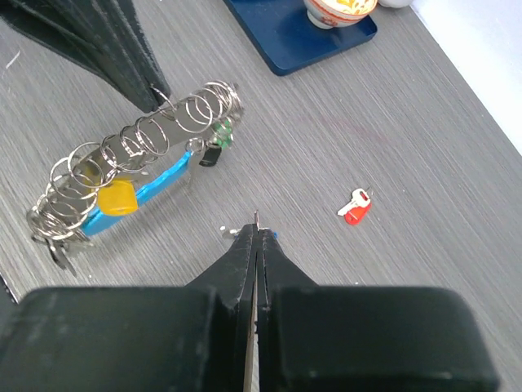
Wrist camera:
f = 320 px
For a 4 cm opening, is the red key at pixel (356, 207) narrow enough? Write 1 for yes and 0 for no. 1
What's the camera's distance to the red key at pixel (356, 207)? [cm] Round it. It's 40 cm away.
